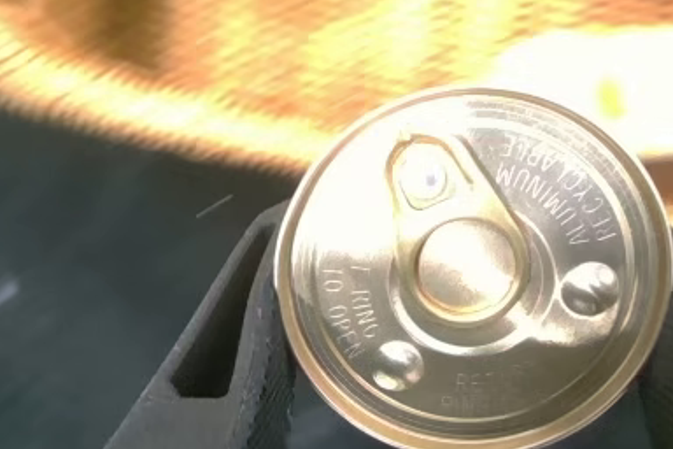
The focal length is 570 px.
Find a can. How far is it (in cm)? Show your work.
Location: (474, 258)
Edge pixels: (276, 273), (672, 273)
Size in pixels = 672 − 276 = 396 px
True size ≈ 7.0 cm
Depth = focal length × true size / size in pixels = 570 × 7.0 / 396 = 10.1 cm
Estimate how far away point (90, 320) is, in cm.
20.9
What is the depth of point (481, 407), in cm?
10.2
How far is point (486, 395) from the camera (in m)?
0.10
